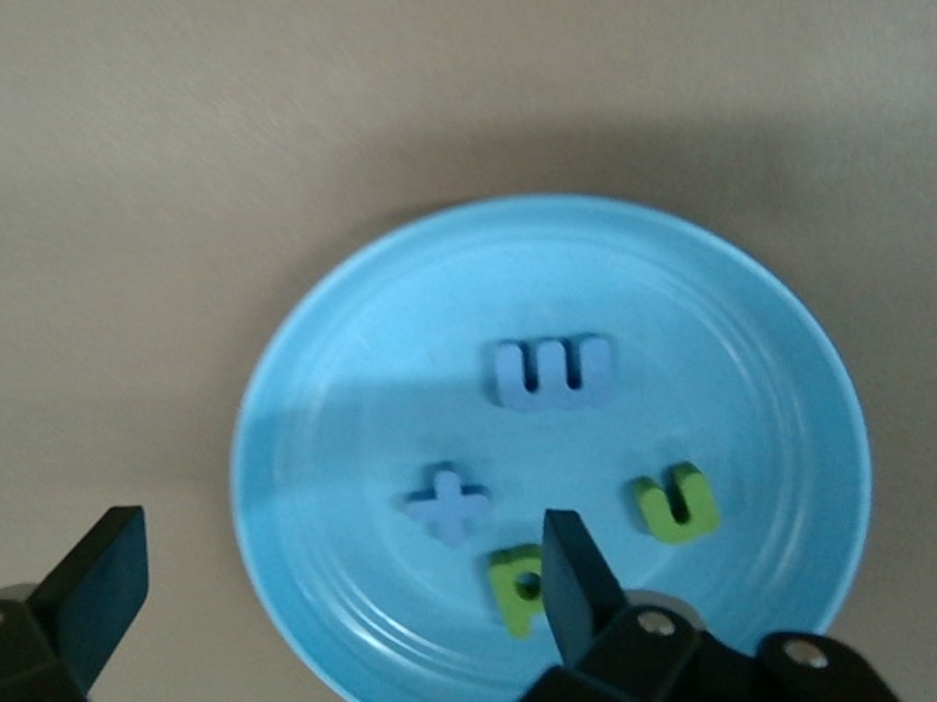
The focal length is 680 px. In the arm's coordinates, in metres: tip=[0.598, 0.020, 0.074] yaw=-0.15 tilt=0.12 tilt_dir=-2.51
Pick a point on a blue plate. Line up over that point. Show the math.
Blue plate: pixel (374, 393)
Spot straight below the gripper: (375, 431)
Offset right in the image ≈ 0.000 m
Offset up in the image ≈ 0.015 m
Image right, in the arm's axes = (cos(yaw), sin(yaw)) = (cos(-0.15), sin(-0.15)) = (0.989, -0.149)
Image up, in the arm's axes = (-sin(yaw), cos(yaw)) = (0.149, 0.989)
Move = offset right · image right + offset up · image up = 0.000 · (0.989, -0.149) + 0.015 · (0.149, 0.989) = (0.002, 0.015) m
Target = tip + move = (0.598, 0.020) + (0.002, 0.015) = (0.600, 0.035) m
Length of the move = √(0.002² + 0.015²) = 0.015 m
Already lined up (within 0.02 m)? 0.015 < 0.02, so yes
